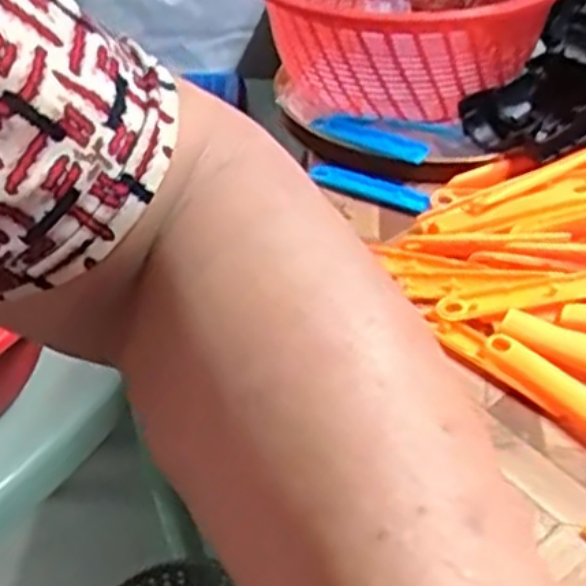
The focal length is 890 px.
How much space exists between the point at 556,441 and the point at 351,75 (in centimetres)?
23.2

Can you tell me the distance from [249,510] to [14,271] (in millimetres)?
91

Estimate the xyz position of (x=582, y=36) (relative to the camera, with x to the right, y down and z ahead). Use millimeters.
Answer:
(158, -140, 494)

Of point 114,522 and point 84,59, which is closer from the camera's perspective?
point 84,59

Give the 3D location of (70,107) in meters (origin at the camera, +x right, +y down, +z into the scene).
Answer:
(-0.057, -0.048, 0.226)

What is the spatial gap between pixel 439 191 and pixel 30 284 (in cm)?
25.9

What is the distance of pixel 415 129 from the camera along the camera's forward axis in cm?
48.3

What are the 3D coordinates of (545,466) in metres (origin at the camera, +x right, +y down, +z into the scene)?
(0.092, 0.064, 0.332)

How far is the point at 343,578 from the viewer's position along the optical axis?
7.07 inches

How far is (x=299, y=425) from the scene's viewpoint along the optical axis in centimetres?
20.5

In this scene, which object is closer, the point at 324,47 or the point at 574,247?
the point at 574,247

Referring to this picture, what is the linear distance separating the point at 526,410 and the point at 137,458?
0.774 metres

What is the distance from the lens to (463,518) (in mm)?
185

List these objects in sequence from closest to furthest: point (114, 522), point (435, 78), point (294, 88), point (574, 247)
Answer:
point (574, 247) < point (435, 78) < point (294, 88) < point (114, 522)

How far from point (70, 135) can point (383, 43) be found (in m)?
0.262

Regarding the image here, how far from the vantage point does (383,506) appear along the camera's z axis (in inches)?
7.29

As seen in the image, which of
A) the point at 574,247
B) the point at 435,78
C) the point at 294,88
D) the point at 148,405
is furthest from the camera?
the point at 294,88

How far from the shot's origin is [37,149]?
224 millimetres

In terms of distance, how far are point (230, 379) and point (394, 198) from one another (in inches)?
10.50

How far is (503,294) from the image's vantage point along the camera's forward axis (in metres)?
0.387

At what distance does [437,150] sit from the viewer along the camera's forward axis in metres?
0.471

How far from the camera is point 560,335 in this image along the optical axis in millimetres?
366
